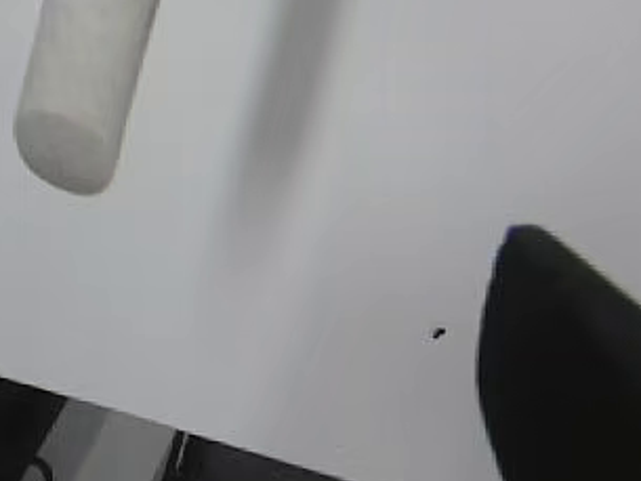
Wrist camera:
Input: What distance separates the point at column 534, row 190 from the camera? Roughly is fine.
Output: Approximately 32 centimetres.
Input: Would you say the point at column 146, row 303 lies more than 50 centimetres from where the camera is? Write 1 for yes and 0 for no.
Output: 0
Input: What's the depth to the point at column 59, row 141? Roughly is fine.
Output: Roughly 17 centimetres.
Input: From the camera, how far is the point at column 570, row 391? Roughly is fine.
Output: I'd estimate 10 centimetres.
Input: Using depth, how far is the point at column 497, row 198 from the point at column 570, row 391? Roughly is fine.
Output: About 23 centimetres, straight-line.
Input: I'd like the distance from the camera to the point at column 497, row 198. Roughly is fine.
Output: It's 32 centimetres away.
